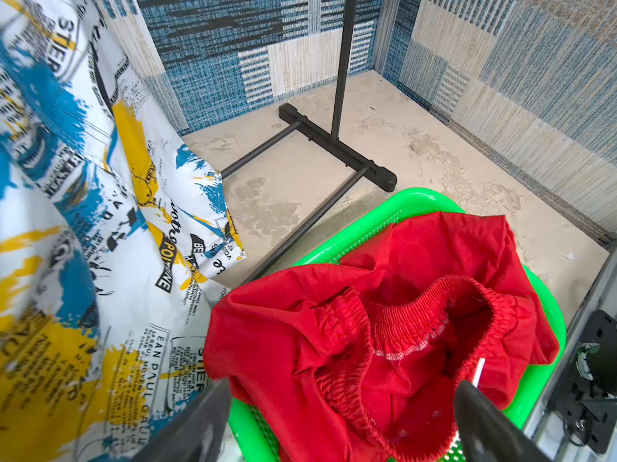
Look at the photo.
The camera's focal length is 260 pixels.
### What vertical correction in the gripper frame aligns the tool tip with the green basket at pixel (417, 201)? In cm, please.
Down: 7.1 cm.

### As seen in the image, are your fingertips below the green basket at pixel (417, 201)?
Yes.

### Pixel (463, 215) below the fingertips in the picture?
No.

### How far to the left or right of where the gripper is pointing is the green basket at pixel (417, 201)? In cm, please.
Right: 11.8 cm.

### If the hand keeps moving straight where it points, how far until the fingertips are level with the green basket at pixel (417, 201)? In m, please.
0.331 m.

